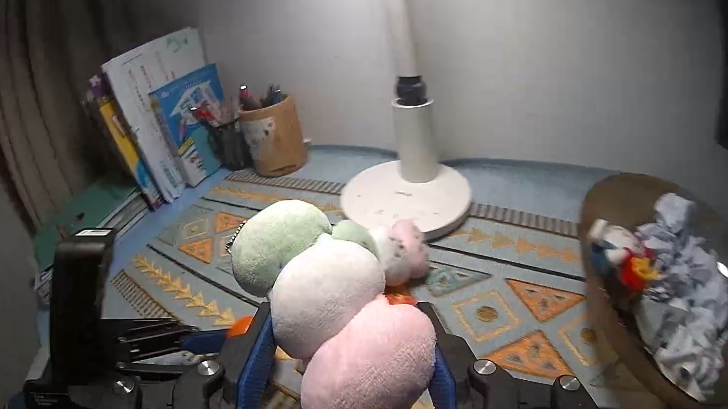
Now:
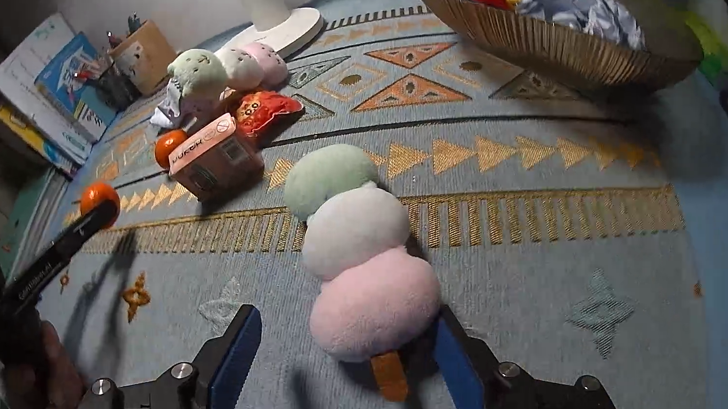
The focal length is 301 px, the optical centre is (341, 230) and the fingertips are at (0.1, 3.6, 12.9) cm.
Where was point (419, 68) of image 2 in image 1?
[549, 325]
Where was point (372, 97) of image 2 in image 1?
[501, 348]
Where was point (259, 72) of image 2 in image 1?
[407, 270]
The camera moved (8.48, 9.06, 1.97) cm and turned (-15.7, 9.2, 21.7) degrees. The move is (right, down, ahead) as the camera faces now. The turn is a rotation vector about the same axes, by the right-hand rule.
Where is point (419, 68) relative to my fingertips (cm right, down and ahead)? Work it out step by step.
Same point in image 1: (549, 325)
Lens distortion: too large to triangulate
Depth by eye ~ 21.6 cm
Right of the camera ~ 6.4 cm
Down from the camera ~ -13.4 cm
From the fingertips = (right, down, depth) - fingertips = (6.4, -13.4, 21.6) - (0.1, 3.6, 12.9) = (6.3, -17.0, 8.7) cm
Would the fingertips close on that exact spot? no
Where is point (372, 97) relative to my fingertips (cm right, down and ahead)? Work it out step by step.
Same point in image 1: (501, 348)
Lens distortion: too large to triangulate
Depth by eye ~ 21.4 cm
Right of the camera ~ 2.3 cm
Down from the camera ~ -10.2 cm
From the fingertips = (right, down, depth) - fingertips = (2.3, -10.2, 21.4) - (0.1, 3.6, 12.9) = (2.2, -13.8, 8.5) cm
Would the fingertips close on that exact spot? no
